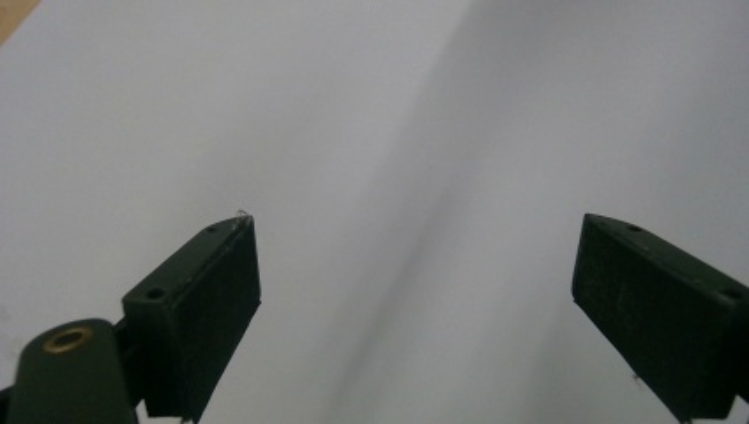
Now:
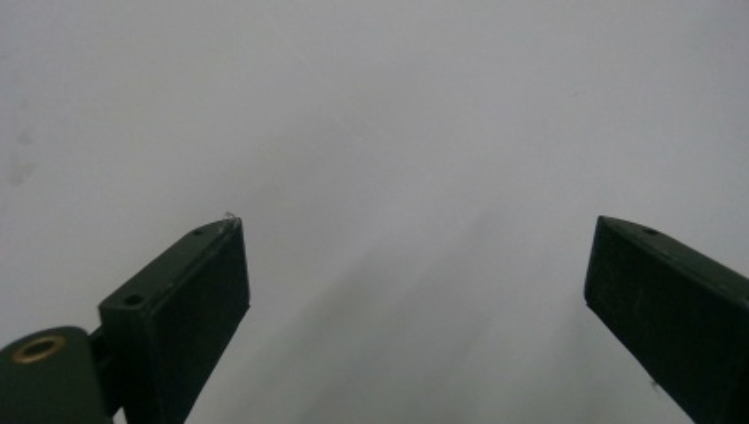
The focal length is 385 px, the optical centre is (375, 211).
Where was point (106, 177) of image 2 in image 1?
hidden
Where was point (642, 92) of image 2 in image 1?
[476, 156]
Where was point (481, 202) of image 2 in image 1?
[373, 285]
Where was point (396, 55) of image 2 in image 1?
[283, 165]
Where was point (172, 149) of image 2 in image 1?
hidden
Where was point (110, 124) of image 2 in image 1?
[68, 288]
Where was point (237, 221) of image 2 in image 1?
on the gripper
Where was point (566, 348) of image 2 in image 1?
[449, 385]
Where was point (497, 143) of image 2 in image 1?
[376, 231]
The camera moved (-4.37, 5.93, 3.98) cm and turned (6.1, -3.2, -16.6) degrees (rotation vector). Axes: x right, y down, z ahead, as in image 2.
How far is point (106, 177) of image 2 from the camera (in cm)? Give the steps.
Match in image 1: hidden, so can't triangulate
Depth ≈ 17.1 cm
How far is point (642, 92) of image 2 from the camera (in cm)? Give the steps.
Match in image 1: (476, 156)
Lens distortion: small
Without the rotation = (476, 156) rotated by (-6.1, 3.2, 16.6) degrees = (504, 231)
Disparity in y = 231 − 92 = 139 px
Pixels from centre = 231 − 211 = 20 px
Depth = (focal length × move down − pixels from centre × move ahead) ÷ disparity = (385 × 5.93 − 20 × 3.98) ÷ 139 = (2283.05 − 79.6) ÷ 139 = 2203.45 ÷ 139 = 15.9 cm
